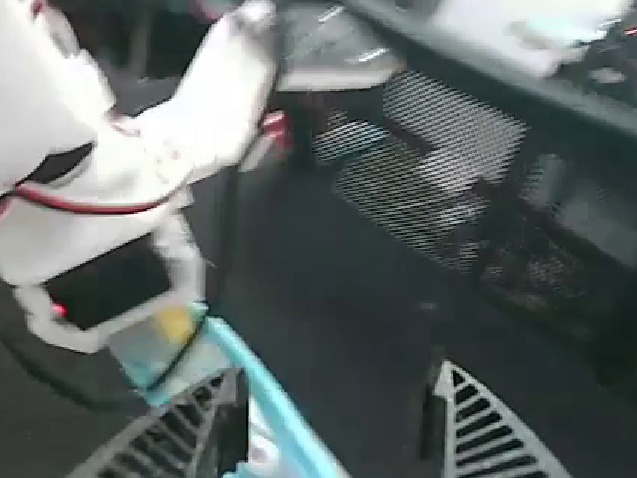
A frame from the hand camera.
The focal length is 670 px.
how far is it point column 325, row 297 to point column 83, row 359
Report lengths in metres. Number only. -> 0.193
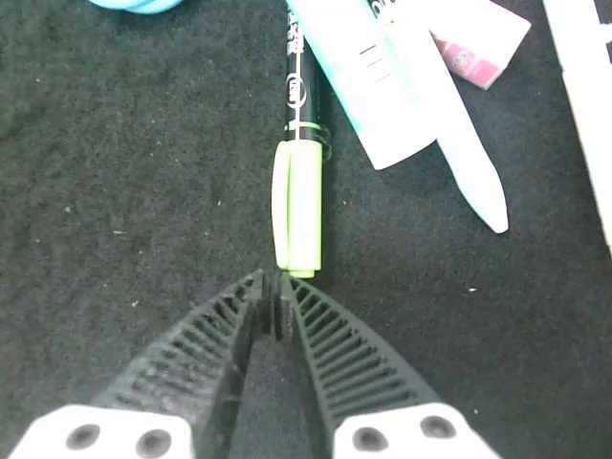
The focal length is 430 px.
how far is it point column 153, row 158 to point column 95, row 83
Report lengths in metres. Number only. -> 0.033
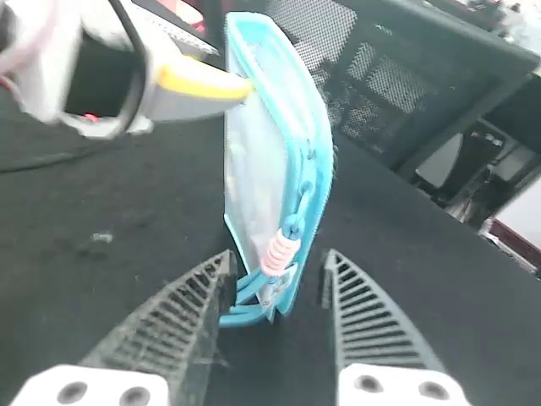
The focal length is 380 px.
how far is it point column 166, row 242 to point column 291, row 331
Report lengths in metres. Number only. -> 0.136
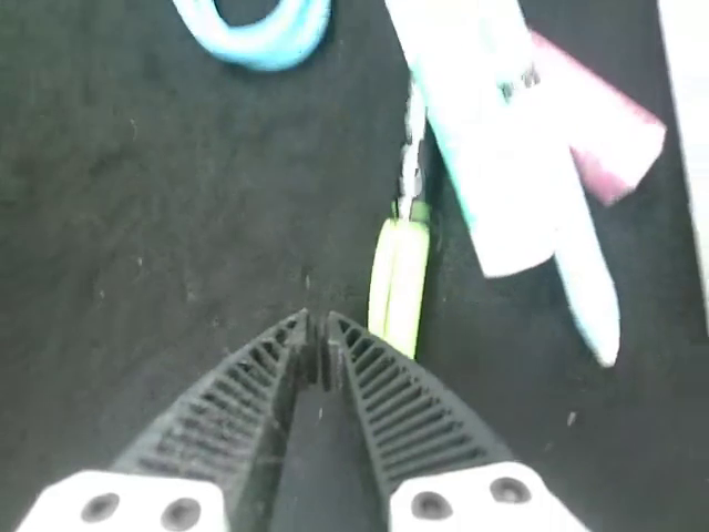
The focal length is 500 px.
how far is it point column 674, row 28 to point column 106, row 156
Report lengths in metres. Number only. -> 0.185
